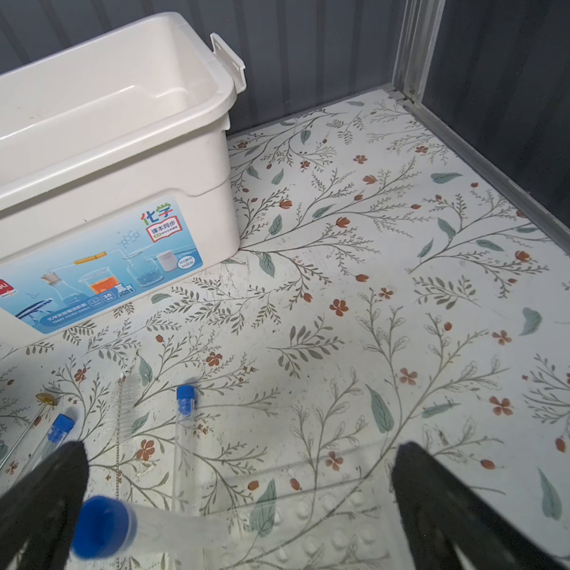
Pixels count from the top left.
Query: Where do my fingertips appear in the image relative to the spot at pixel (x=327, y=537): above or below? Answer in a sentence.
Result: The fingertips appear above the spot at pixel (x=327, y=537) in the image.
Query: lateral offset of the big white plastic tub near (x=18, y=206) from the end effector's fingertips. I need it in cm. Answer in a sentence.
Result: To line the gripper up with the big white plastic tub near (x=18, y=206), it needs to move 15.2 cm left.
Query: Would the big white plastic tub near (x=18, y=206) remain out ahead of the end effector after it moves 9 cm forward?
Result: Yep
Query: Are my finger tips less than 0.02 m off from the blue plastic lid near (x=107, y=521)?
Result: Nope
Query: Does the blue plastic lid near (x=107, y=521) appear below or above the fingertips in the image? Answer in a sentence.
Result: The blue plastic lid near (x=107, y=521) appears below the fingertips in the image.
